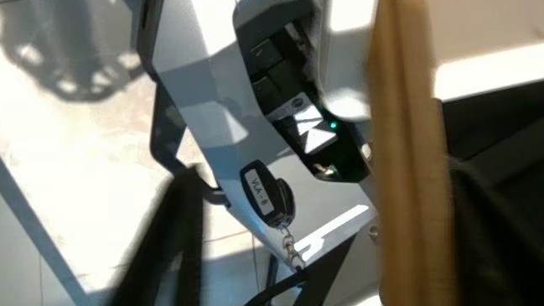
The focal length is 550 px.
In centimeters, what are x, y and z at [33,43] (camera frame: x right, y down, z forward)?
(-31.0, -14.1, 71.5)

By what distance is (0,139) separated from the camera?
797mm

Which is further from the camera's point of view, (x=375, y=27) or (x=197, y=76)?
(x=197, y=76)

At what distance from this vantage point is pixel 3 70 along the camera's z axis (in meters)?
0.73

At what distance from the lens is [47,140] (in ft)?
2.70

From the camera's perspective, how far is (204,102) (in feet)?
1.82

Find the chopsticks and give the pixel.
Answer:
[411,249]

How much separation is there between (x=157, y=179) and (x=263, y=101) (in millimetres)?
406

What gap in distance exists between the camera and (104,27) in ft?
2.38

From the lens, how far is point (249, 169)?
46.5cm

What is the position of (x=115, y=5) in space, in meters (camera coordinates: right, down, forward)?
(-0.201, -0.186, 0.709)

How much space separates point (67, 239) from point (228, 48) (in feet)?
2.08

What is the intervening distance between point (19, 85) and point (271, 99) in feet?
1.23

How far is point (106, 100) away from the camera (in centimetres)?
80.3

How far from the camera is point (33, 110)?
780 millimetres

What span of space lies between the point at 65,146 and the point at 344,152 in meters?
0.43

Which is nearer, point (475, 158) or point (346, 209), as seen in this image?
point (475, 158)

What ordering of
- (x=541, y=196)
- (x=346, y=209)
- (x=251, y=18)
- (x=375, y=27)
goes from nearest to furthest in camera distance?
(x=375, y=27) → (x=541, y=196) → (x=251, y=18) → (x=346, y=209)
